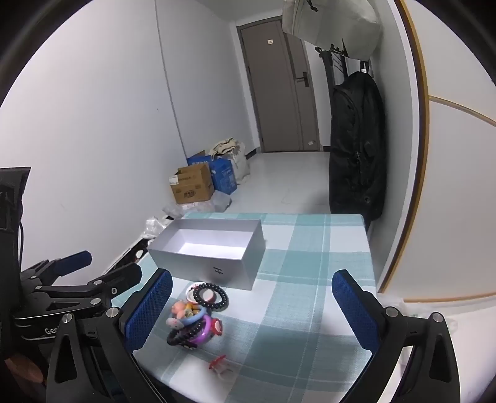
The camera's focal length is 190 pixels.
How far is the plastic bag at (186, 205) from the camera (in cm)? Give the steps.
Real size ≈ 51.4 cm
Edges: (162, 209), (231, 199)
Apparent size = √((231 − 162)² + (209 − 199)²) = 70 px
Distance = focal length × real size / apparent size = 190 × 51.4 / 70 = 139.5 cm
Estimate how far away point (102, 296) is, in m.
0.087
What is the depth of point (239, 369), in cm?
16.1
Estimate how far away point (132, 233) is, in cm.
104.8
